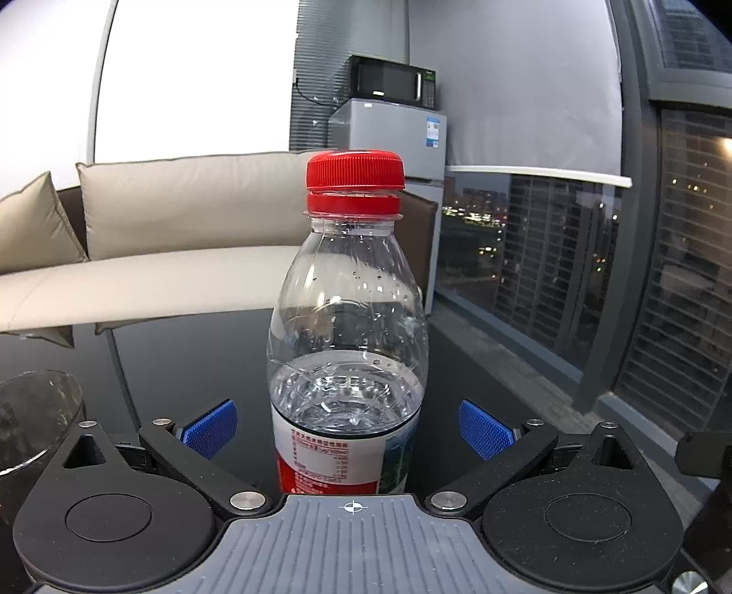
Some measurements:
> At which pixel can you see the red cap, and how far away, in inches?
[355, 170], 3.9 inches
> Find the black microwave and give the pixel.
[394, 82]
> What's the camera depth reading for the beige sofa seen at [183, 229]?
~42.1 inches
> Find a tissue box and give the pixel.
tissue box not visible
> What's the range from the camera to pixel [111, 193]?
~37.3 inches
